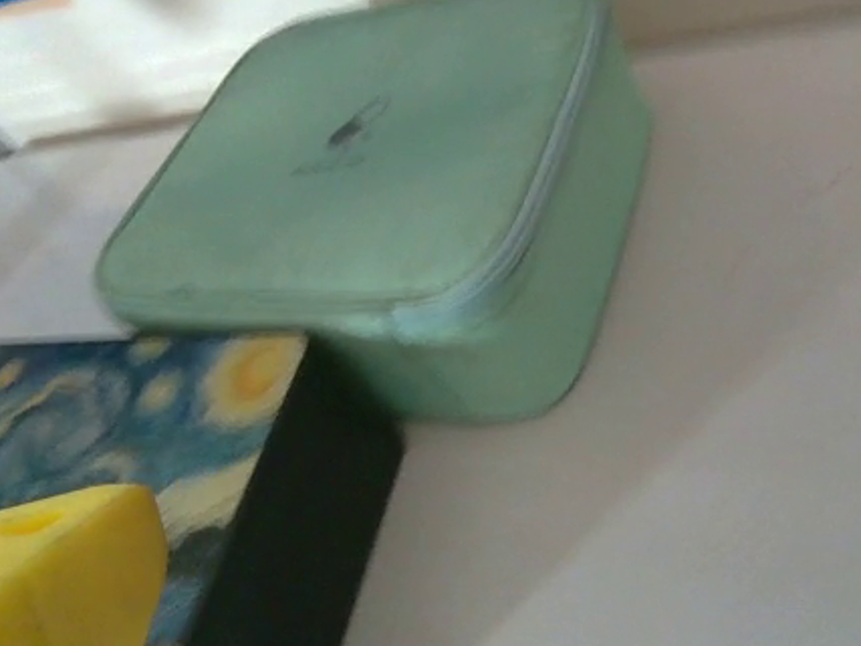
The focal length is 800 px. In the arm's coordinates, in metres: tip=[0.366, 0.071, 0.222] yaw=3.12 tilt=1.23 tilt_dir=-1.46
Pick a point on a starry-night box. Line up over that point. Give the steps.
Starry-night box: at (103, 406)
Going straight down, the gripper lands: below the image
Error right in the image ≈ -0.255 m
Error up in the image ≈ 0.139 m
Image right, in the arm's axes = (cos(yaw), sin(yaw)) = (cos(3.12), sin(3.12)) = (-1.000, 0.022)
Image up, in the arm's axes = (-sin(yaw), cos(yaw)) = (-0.022, -1.000)
Move = error right × image right + error up × image up = -0.255 × (-1.000, 0.022) + 0.139 × (-0.022, -1.000) = (0.252, -0.145) m
Target = tip + move = (0.366, 0.071) + (0.252, -0.145) = (0.618, -0.074) m
Distance to move = √(0.252² + (-0.145)²) = 0.291 m
Lined up to begin with (within 0.02 m)? 0.291 ≥ 0.02, so no
